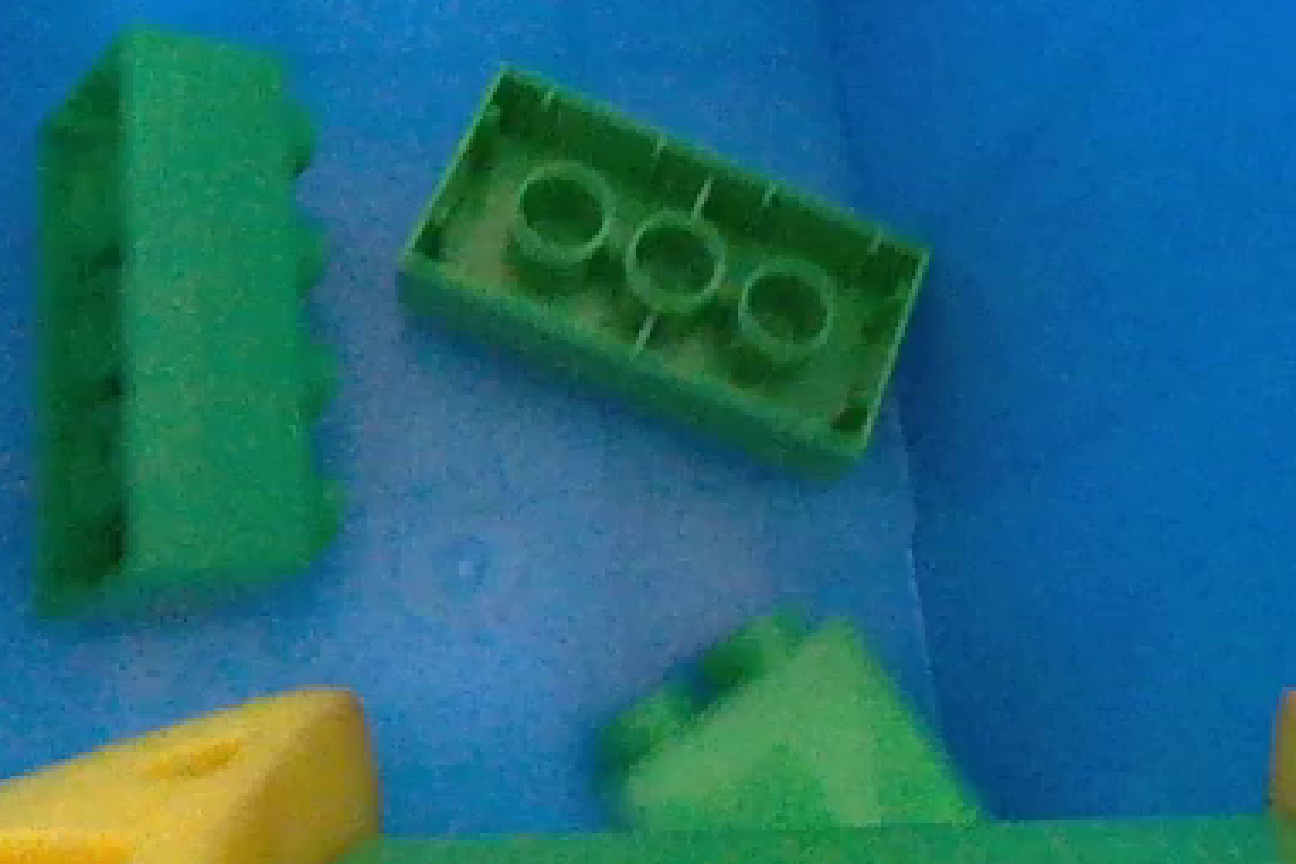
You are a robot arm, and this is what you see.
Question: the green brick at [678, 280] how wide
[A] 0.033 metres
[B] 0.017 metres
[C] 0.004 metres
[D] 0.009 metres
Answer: [A]

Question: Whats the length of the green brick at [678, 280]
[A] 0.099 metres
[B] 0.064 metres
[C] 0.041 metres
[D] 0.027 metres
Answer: [B]

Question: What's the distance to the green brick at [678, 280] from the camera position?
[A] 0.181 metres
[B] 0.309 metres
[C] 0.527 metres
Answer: [A]

